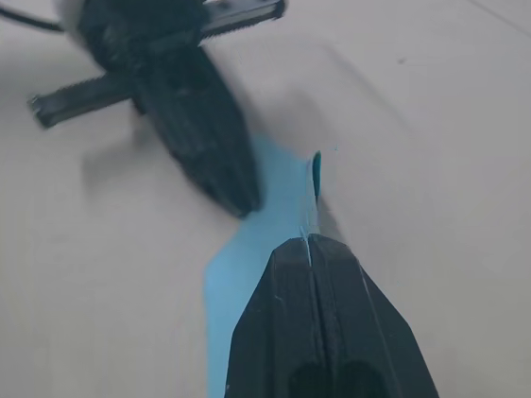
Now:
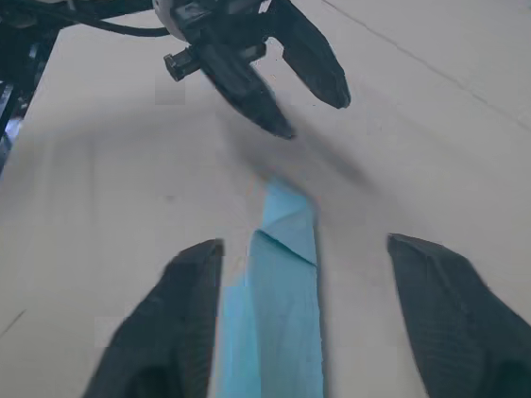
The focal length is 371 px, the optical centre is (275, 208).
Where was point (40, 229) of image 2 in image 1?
out of view
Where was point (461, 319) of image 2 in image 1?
on the gripper
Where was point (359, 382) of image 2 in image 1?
hidden
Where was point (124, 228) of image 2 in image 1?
[54, 184]
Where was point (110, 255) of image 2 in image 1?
[32, 217]
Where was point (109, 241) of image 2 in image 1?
[34, 199]
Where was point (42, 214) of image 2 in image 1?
out of view
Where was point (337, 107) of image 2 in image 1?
moved
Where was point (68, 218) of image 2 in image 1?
out of view
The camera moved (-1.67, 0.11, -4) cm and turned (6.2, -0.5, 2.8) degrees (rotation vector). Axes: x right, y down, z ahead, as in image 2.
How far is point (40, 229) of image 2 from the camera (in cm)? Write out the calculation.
Match in image 1: out of view, so can't triangulate
Estimated depth ≈ 23.1 cm
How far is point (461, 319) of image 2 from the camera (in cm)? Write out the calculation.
Match in image 1: it moves with the camera, so can't triangulate
Estimated depth ≈ 6.4 cm
